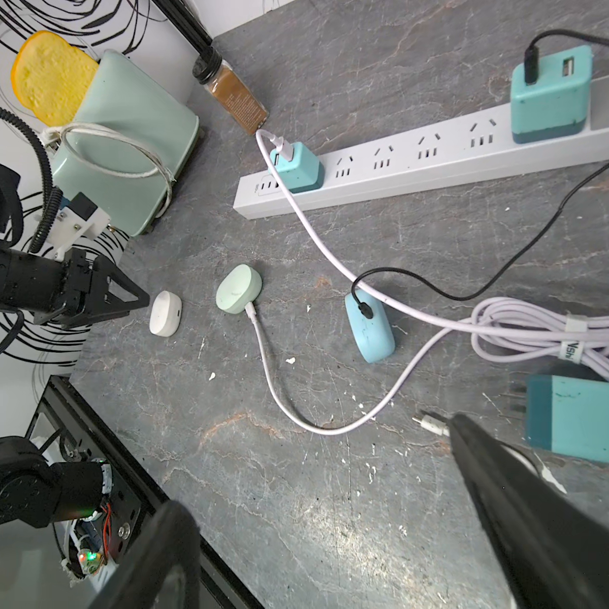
Input: To find the teal adapter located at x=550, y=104 in a copy of this photo flipped top-to-bottom, should you look on the right or left?
Output: Right.
Input: Seen through the front of a slide of this image, which side holds the power strip, left or right?
Output: Right.
Input: Suppose a detector swapped the horizontal pixel positions of the power strip and the teal charger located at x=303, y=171, with x growing rightward. Would the x-value it gives the teal charger be too large or too small?
Output: Too large.
Input: A guess about which side of the teal adapter the teal charger is on turned out correct. Which side was guessed, left or right?
Output: Left.
Input: Judging sizes from this photo as if everything were the same distance away, would you underestimate or overestimate the size of the teal charger relative to the teal adapter?
Output: Underestimate.
Input: Does the teal charger miss out on being the more distant of it and the teal adapter from the lens?
Output: No.
